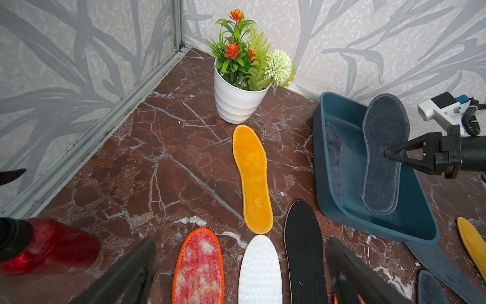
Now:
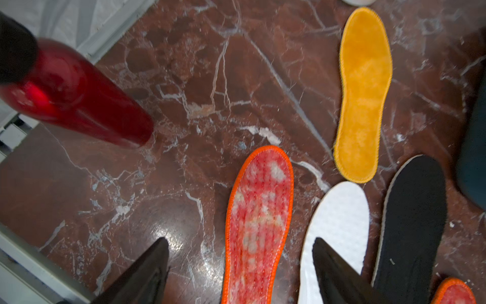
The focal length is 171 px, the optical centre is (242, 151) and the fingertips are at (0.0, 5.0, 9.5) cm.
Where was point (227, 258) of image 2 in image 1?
out of view
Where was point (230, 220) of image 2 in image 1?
[175, 302]
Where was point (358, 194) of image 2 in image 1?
[266, 242]
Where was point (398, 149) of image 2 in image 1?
[283, 201]
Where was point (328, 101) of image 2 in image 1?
[233, 184]
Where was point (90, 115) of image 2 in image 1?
[53, 258]
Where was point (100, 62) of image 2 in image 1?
[48, 207]
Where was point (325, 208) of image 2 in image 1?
[247, 261]
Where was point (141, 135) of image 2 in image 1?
[90, 256]
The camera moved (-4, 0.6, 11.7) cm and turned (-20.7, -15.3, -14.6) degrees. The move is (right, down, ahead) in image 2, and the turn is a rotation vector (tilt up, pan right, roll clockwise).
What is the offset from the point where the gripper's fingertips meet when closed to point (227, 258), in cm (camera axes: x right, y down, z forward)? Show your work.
Same point in image 1: out of view, so can't triangulate
Depth by eye ≈ 17.9 cm
Right of the camera ≈ -1.5 cm
Down from the camera ≈ 10.6 cm
From the fingertips = (right, down, depth) - fingertips = (-1.5, 10.6, 17.9) - (0.0, 5.0, 9.5) = (-1.5, 5.6, 8.4) cm
If I closed now, would that point be between the fingertips? no
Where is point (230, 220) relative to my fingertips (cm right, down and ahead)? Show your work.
Same point in image 1: (175, 302)
Lens distortion: small, but non-square pixels can throw off triangulation
Depth by eye ≈ 18.4 cm
Right of the camera ≈ -1.3 cm
Down from the camera ≈ 7.0 cm
From the fingertips = (right, down, depth) - fingertips = (-1.3, 7.0, 18.4) - (0.0, 5.0, 9.5) = (-1.3, 2.0, 8.9) cm
If I closed now, would that point be between the fingertips? no
